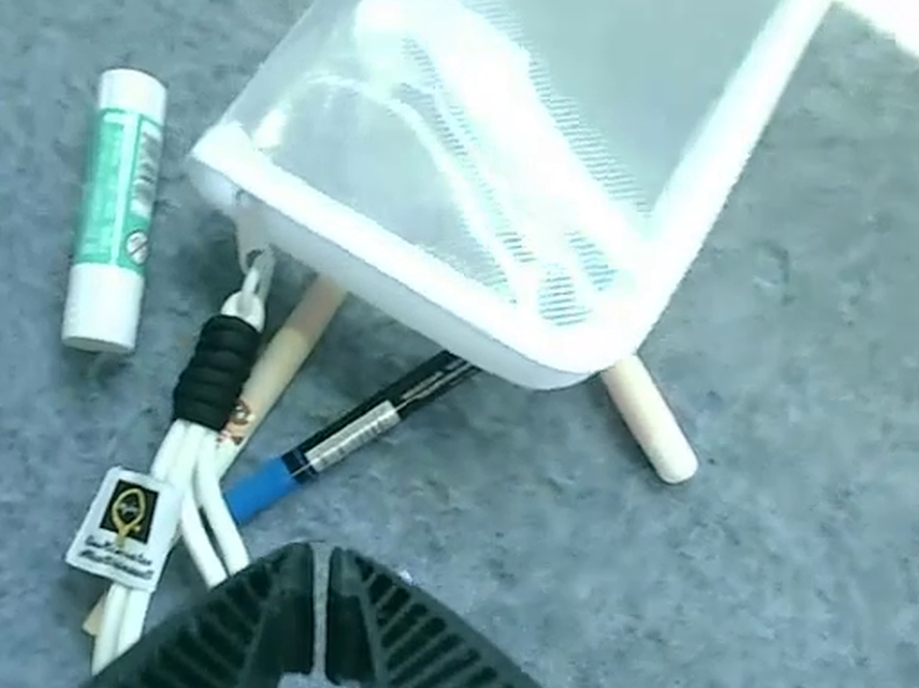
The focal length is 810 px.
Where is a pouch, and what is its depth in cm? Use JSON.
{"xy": [547, 144], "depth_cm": 22.6}
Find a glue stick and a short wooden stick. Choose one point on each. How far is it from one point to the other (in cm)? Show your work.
Glue stick: at (112, 205), depth ≈ 22.8 cm
Short wooden stick: at (650, 419), depth ≈ 23.2 cm
Gap across the image ≈ 16.4 cm
Depth gap = 23.2 − 22.8 = 0.4 cm
Distance = √(gap across the image² + depth gap²) = √(16.4² + 0.4²) = 16.4 cm
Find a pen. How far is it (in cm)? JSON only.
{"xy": [353, 433], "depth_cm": 22.7}
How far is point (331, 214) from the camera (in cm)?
20.3
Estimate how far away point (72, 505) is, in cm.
23.3
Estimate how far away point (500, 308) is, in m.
0.20
